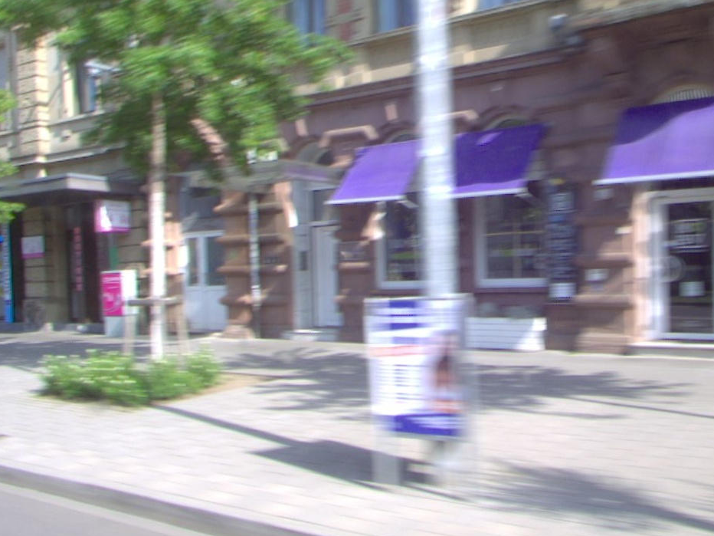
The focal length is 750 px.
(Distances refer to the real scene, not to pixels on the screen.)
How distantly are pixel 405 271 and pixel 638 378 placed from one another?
238 inches

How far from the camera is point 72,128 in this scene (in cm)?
2032

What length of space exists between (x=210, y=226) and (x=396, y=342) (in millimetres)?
12581

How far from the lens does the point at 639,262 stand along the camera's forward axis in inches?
422

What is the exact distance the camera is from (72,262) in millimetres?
21068

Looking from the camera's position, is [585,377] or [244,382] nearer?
[585,377]

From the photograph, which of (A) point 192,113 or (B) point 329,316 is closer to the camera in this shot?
(A) point 192,113

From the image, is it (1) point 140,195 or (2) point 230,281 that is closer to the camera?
(2) point 230,281

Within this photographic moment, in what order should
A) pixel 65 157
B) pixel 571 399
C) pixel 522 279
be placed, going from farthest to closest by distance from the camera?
1. pixel 65 157
2. pixel 522 279
3. pixel 571 399

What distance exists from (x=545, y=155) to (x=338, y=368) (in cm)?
466

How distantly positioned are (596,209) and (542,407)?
4578 millimetres

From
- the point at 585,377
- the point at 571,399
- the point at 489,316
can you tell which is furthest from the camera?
the point at 489,316

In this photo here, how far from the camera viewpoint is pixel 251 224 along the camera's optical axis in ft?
52.4

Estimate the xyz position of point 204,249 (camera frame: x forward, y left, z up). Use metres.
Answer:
(17.25, 3.25, 0.38)

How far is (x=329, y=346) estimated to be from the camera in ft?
44.8

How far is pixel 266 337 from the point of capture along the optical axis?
52.1 ft

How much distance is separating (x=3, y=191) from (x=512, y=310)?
41.0 ft

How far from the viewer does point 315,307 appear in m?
16.1

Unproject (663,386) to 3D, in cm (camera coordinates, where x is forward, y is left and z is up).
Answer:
(815, -349, -129)

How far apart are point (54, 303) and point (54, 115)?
4635mm

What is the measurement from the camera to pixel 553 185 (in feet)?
38.1

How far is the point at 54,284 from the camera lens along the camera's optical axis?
20820 millimetres

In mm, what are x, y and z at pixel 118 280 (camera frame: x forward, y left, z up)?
(18046, 5280, -284)
